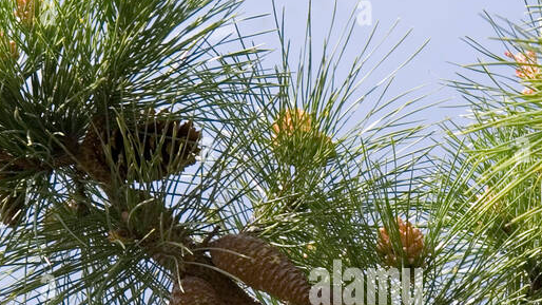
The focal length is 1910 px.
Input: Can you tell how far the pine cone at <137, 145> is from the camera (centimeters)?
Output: 138.0
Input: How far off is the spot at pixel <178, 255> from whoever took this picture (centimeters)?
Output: 137.6
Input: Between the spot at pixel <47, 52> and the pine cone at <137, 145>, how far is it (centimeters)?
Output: 9.2
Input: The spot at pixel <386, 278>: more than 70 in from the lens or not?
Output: no
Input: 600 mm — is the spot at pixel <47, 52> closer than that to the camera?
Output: no
